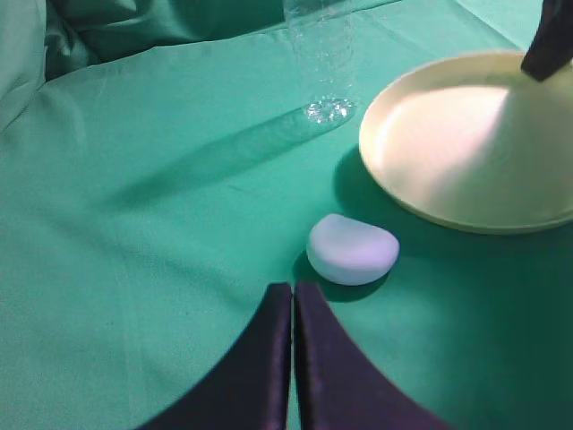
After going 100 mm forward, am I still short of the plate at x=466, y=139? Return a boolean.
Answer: true
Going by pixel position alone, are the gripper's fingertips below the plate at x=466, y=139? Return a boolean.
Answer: true
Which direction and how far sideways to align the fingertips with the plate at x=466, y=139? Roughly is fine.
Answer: right: 0.14 m
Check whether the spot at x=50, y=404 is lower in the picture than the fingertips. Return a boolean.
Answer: true
